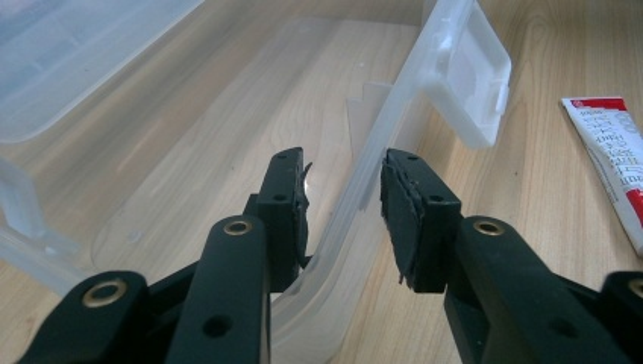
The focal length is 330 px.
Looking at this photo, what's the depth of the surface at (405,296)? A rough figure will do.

0.17m

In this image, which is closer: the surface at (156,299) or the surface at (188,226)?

The surface at (156,299)

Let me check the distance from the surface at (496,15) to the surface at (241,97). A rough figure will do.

0.25m

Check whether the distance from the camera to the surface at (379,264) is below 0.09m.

Nope

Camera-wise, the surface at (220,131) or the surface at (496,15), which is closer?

The surface at (220,131)

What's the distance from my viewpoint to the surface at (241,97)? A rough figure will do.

0.28m

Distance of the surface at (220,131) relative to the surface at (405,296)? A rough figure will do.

0.18m

